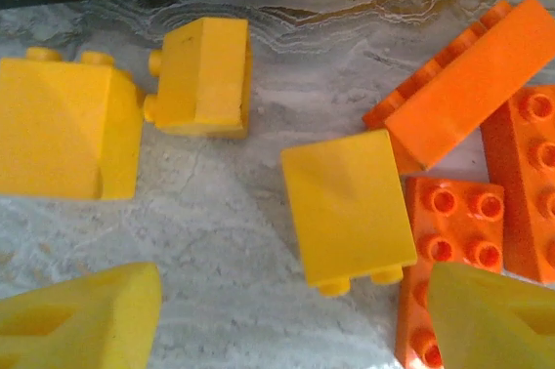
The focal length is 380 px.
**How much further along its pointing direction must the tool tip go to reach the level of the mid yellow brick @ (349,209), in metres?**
For the fingertips to be even with the mid yellow brick @ (349,209), the arm must advance 0.019m.

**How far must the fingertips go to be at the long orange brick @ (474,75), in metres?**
Distance from the claw tips to the long orange brick @ (474,75) is estimated at 0.079m.

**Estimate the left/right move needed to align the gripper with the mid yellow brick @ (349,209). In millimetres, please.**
The left-right offset of the mid yellow brick @ (349,209) with respect to the end effector is 15mm right.

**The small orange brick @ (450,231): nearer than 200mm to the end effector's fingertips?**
yes

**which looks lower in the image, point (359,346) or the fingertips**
Point (359,346) is lower in the image.

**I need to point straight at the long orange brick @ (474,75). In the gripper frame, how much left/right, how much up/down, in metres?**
The sideways and vertical offset from the gripper's axis to the long orange brick @ (474,75) is 0.053m right and 0.040m up.

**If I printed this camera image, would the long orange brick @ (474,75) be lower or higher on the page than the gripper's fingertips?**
The long orange brick @ (474,75) is higher in the camera image.

